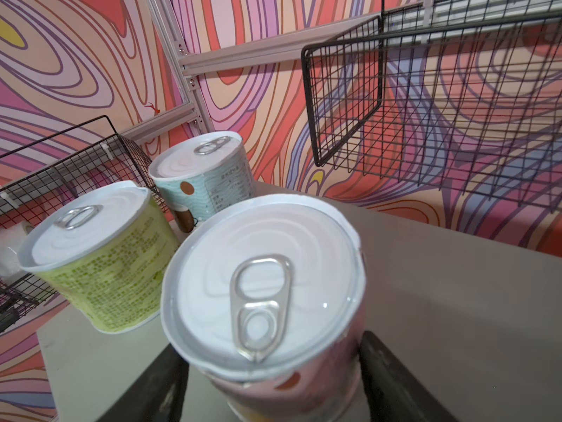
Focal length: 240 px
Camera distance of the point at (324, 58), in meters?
around 0.349 meters
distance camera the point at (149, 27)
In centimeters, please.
around 46.5 centimeters
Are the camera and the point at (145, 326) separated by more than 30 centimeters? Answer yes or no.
no
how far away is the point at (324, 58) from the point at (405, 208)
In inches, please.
around 10.1 inches
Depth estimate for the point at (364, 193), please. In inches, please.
around 17.3 inches
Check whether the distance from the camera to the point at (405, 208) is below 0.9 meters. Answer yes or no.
yes
